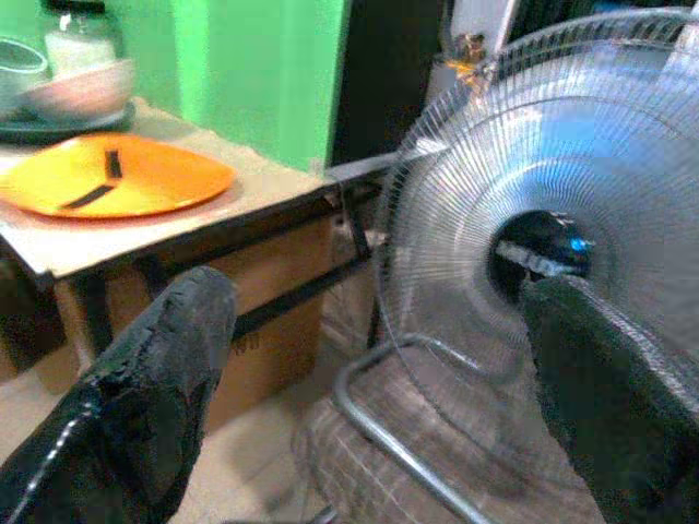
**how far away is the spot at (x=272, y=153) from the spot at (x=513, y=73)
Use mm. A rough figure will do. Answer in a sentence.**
A string stretched from the spot at (x=513, y=73) to the spot at (x=272, y=153) would measure 327mm.

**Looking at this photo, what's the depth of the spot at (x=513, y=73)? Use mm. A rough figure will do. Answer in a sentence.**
Relative to the camera, the spot at (x=513, y=73) sits at a depth of 407mm.

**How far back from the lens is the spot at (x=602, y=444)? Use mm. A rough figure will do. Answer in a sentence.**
The distance from the camera to the spot at (x=602, y=444) comes out to 73mm.

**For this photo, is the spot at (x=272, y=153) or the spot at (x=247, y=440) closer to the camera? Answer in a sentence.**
Of the spot at (x=272, y=153) and the spot at (x=247, y=440), the lower depth value goes to the spot at (x=272, y=153).

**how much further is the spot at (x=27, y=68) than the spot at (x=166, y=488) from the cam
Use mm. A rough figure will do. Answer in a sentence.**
The camera's distance to the spot at (x=27, y=68) is greater than its distance to the spot at (x=166, y=488) by 508mm.

